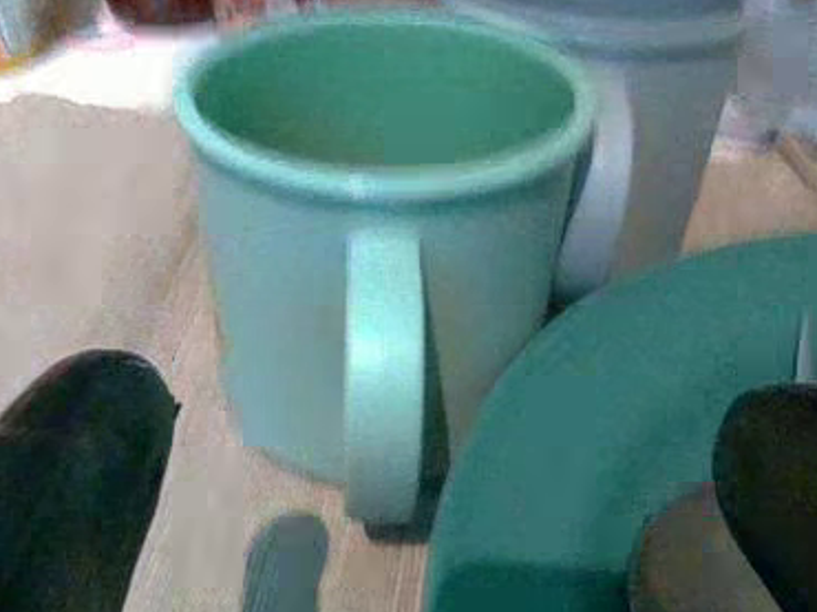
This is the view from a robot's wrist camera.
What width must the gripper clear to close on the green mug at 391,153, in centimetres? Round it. about 7 cm
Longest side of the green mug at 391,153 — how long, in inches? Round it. about 4 in
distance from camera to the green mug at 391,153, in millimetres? about 206 mm
